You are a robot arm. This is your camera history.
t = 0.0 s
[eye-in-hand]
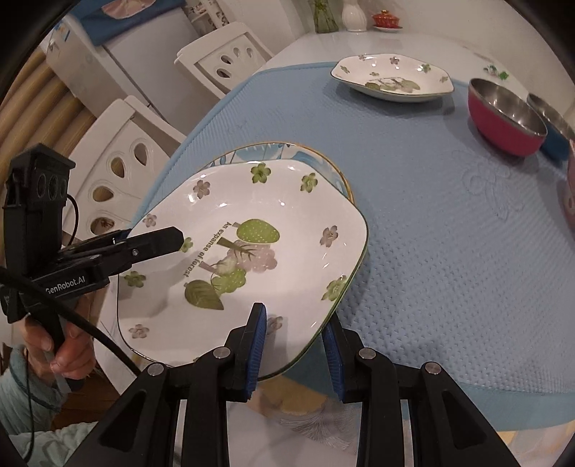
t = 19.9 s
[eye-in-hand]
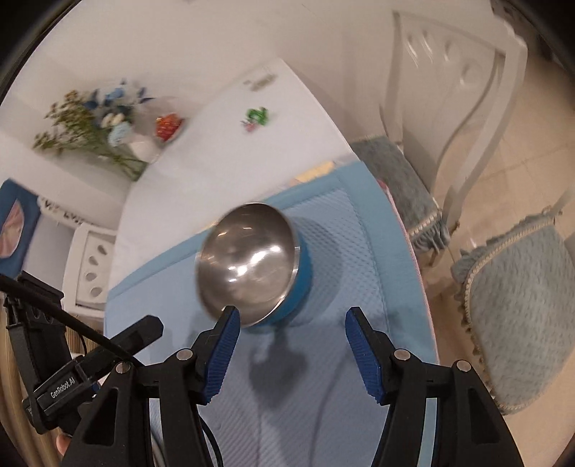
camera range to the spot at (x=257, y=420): 0.199 meters.
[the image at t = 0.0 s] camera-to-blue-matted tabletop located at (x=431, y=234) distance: 0.155 meters.
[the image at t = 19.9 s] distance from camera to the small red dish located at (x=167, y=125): 0.579 meters.
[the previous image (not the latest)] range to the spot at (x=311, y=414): 0.133 meters.
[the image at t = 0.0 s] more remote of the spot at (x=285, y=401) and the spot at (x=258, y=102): The spot at (x=258, y=102).
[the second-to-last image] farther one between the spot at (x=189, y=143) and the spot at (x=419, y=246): The spot at (x=189, y=143).
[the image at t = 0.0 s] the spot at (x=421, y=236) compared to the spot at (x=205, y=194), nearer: The spot at (x=421, y=236).
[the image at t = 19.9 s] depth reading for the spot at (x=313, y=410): 0.178 meters.
